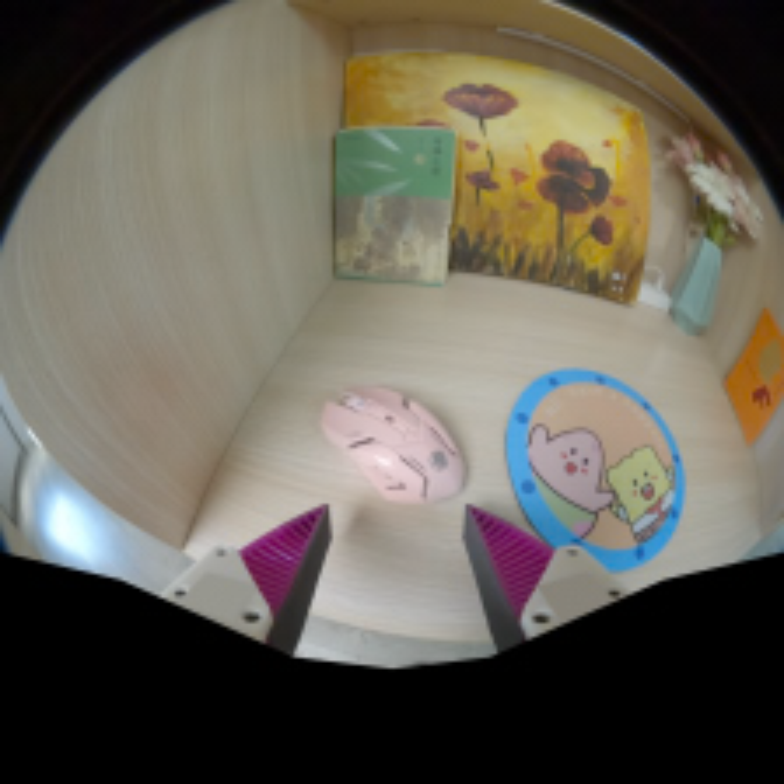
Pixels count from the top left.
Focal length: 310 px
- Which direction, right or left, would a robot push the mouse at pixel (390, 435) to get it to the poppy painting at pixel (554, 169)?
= right
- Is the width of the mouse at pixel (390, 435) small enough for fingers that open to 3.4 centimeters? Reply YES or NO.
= NO
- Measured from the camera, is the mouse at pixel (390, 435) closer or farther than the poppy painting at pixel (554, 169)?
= closer
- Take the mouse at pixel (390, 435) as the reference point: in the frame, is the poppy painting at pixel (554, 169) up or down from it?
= up
